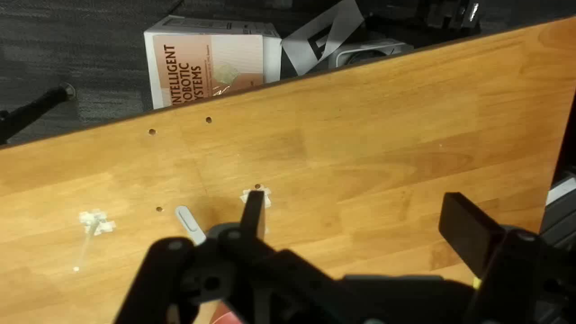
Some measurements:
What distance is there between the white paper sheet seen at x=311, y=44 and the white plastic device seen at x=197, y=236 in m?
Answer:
Roughly 0.876 metres in a straight line.
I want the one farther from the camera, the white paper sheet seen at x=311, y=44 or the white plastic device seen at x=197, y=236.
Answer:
It's the white paper sheet.
